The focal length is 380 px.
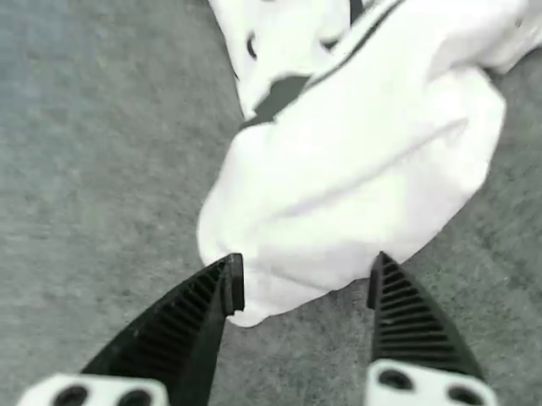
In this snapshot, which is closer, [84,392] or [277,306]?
[84,392]

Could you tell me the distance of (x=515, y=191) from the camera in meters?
0.172

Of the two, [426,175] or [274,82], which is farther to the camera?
[274,82]

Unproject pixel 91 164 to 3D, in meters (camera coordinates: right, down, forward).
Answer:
(-0.080, -0.017, 0.181)

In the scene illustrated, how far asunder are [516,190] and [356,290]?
0.084 meters

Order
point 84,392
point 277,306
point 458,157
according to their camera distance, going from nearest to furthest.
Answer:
point 84,392, point 458,157, point 277,306

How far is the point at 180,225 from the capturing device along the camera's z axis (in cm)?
18.1

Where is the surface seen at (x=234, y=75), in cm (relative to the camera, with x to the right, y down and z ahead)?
(-1.3, -5.6, 17.5)

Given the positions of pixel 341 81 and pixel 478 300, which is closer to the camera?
pixel 341 81

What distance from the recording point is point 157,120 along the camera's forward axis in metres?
0.178

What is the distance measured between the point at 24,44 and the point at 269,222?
14.3 cm

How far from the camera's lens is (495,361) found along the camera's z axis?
7.05 inches

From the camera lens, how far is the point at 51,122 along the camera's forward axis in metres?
0.181

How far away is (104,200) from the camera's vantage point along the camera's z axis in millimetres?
182

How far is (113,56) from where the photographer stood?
0.582 ft

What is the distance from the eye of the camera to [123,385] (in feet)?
0.237

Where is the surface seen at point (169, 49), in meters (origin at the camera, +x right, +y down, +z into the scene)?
(-0.042, -0.068, 0.176)

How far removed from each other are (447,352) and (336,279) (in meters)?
0.070

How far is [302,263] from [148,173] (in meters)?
0.084

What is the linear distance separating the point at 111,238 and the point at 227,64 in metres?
0.097

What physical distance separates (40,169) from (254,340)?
0.129 metres

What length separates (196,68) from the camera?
0.176m

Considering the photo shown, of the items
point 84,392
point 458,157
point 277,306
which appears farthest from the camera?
point 277,306
